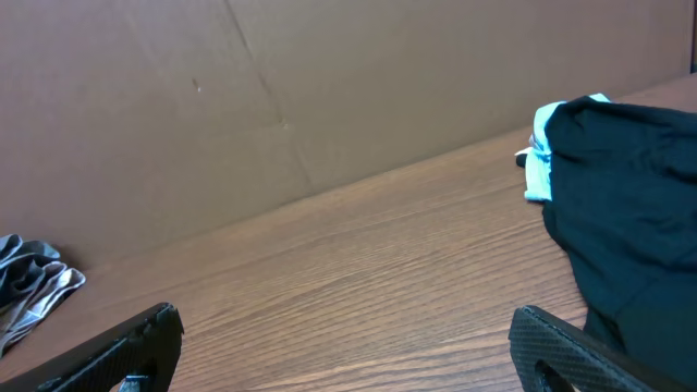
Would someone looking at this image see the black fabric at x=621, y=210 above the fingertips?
yes

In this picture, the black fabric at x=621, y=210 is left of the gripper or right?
right

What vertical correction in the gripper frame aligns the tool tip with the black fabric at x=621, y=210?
71 mm down

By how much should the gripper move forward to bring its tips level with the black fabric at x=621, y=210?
about 207 mm

